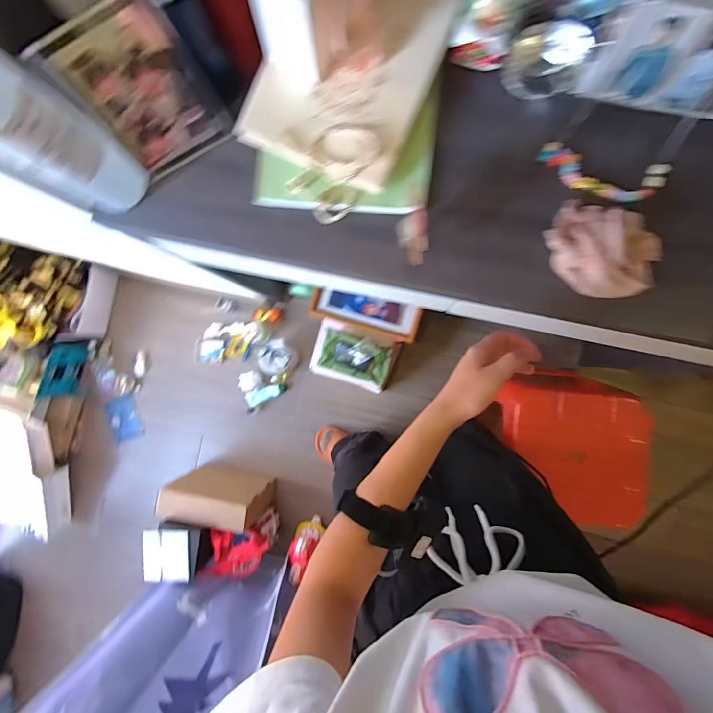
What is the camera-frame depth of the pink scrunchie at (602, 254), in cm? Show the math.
Opposite edges: (546, 247), (662, 247)
Actual span across the view ≈ 12.9 cm
Span in pixels = 662 − 546 = 116 px
Focal length ≈ 390 px
Distance from the camera = focal length × actual span / span in pixels = 390 × 12.9 / 116 = 43.4 cm
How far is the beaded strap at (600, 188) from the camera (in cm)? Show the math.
Opposite edges: (536, 159), (665, 184)
Actual span across the view ≈ 15.2 cm
Span in pixels = √((665 − 536)² + (184 − 159)²) = 131 px
Distance from the camera = focal length × actual span / span in pixels = 390 × 15.2 / 131 = 45.3 cm
